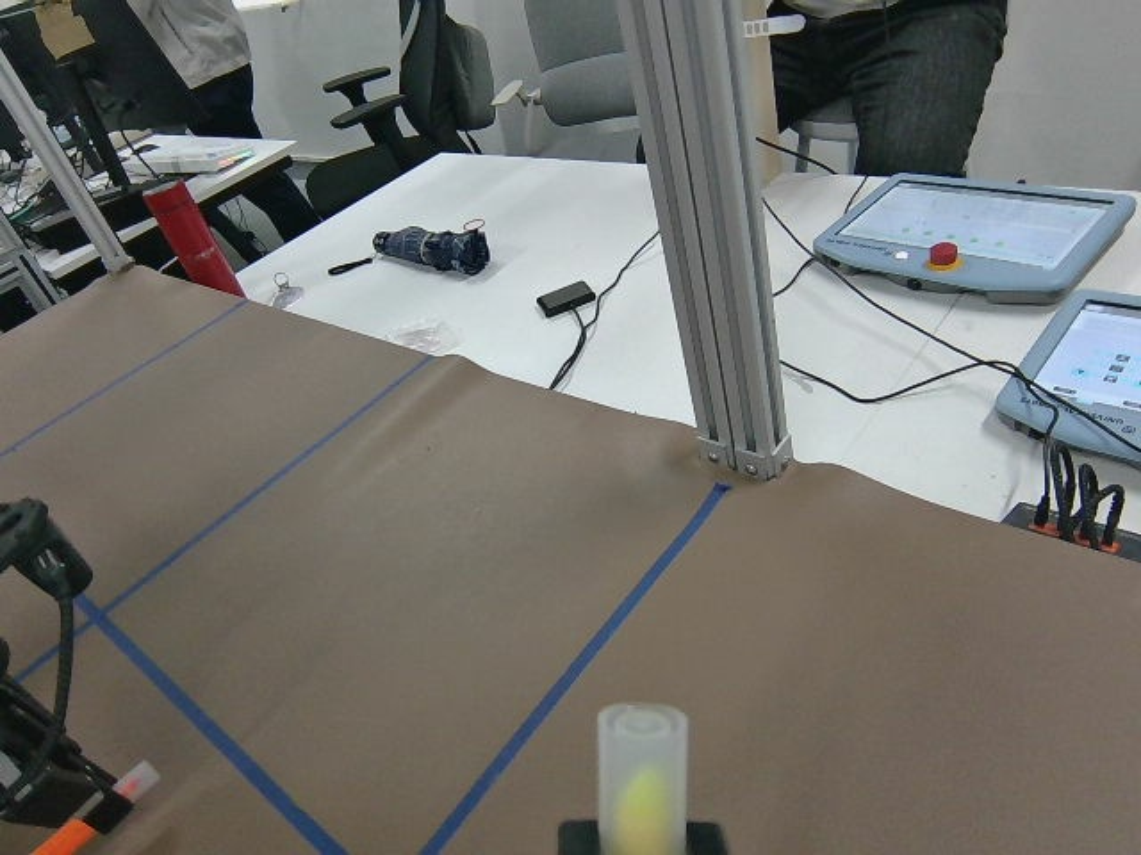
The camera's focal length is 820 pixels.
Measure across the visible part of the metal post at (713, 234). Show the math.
Physical span ≈ 6.3 cm
Endpoints: (664, 244), (762, 226)
Span in the image = √((762 − 664)² + (244 − 226)²) = 100 px
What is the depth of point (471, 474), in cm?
71.6
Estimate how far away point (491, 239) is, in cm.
136.0
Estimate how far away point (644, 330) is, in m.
1.03
